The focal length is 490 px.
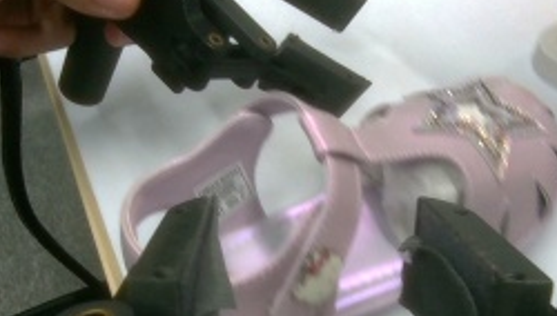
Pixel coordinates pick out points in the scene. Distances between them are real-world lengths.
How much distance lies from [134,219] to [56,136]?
1242 millimetres

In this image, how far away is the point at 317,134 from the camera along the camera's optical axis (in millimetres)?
141

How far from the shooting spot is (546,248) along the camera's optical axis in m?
0.185

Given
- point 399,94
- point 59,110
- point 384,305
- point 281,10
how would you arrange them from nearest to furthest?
1. point 384,305
2. point 399,94
3. point 59,110
4. point 281,10

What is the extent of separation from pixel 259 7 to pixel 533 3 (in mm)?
170

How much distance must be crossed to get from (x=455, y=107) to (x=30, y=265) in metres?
1.050

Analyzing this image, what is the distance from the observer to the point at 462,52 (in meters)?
0.277

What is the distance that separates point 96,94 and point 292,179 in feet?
0.347

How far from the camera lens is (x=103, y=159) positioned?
0.246m

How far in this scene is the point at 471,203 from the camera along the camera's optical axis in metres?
0.151

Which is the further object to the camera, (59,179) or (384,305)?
(59,179)

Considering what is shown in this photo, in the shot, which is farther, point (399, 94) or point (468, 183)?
point (399, 94)

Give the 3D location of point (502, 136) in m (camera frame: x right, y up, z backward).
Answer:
(0.075, 0.007, -0.165)

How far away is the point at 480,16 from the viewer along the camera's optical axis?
0.299m

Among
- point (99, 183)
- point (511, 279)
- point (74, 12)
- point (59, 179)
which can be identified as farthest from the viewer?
point (59, 179)

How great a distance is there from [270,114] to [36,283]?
0.984 meters

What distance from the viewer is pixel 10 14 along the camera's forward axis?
20.3cm

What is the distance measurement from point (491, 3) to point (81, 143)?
257 millimetres

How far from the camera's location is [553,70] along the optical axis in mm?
248

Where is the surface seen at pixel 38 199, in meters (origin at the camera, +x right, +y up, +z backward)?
(-0.567, -0.098, -1.130)

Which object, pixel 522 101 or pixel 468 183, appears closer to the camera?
pixel 468 183

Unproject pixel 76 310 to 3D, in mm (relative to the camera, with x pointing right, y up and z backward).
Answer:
(-28, -21, -65)

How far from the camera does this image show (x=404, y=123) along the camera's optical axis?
165 mm
